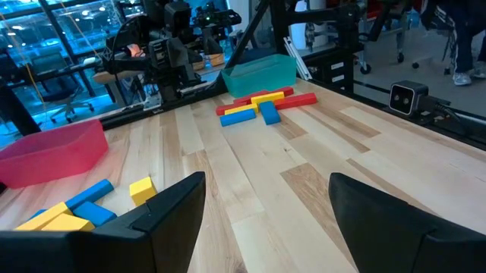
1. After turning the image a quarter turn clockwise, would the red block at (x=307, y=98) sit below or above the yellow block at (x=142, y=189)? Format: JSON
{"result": "below"}
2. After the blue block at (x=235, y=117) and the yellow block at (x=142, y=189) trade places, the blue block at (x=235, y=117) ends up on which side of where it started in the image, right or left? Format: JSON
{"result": "left"}
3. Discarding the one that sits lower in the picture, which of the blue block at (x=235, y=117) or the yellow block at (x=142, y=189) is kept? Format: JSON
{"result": "the blue block"}
